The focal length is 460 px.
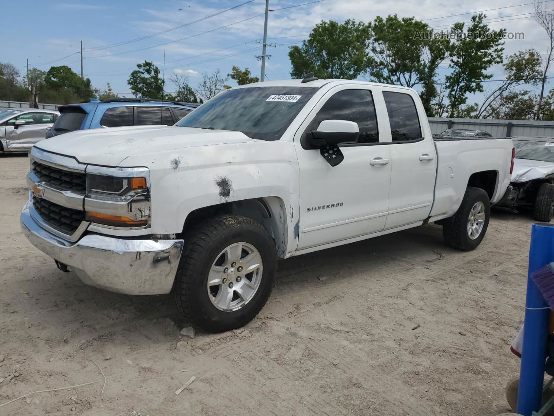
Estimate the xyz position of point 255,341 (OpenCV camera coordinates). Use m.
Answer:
(-0.16, 0.98, 3.38)

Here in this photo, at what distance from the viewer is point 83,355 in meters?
3.08

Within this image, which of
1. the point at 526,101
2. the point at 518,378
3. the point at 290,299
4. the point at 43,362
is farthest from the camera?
the point at 526,101

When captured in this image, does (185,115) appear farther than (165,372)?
Yes

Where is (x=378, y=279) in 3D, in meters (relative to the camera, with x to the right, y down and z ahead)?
(1.05, 0.74, 4.79)

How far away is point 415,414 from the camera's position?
2.65 meters

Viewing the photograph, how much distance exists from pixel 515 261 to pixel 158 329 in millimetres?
4423

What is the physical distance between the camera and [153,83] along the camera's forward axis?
16.8 metres

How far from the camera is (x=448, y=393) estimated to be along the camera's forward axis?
113 inches

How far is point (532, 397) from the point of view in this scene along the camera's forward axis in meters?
2.17

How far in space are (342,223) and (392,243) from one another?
2.34m

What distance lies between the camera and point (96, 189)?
2.98 meters

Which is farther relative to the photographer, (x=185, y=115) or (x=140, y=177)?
(x=185, y=115)

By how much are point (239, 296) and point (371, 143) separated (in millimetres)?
1960

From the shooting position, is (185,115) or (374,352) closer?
(374,352)

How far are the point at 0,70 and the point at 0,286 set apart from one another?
6585 centimetres

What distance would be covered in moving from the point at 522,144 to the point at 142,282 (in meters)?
9.16

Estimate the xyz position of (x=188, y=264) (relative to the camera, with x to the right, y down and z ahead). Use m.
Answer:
(-0.59, 0.37, 3.09)

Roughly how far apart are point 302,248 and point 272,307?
587 millimetres

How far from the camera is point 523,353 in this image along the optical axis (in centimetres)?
220

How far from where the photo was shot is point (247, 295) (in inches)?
137

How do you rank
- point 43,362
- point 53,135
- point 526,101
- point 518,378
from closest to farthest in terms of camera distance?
point 518,378 < point 43,362 < point 53,135 < point 526,101

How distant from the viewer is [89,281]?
3133 mm
